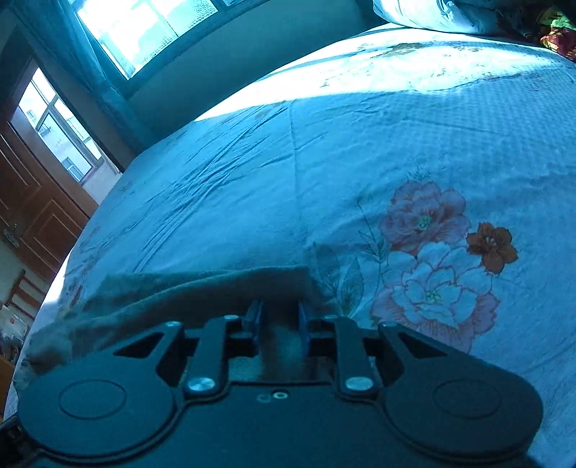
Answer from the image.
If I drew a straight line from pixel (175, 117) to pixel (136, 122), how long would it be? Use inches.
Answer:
Straight line: 10.2in.
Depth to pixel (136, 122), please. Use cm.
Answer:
The camera is 137.9cm from pixel (136, 122).
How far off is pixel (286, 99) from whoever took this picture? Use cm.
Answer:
It's roughly 46.2cm from the lens.
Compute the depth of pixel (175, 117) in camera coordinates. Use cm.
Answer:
I'd estimate 142.9cm.
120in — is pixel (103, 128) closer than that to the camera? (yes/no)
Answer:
Yes.
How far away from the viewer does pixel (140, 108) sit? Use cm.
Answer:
Its depth is about 137.8cm.
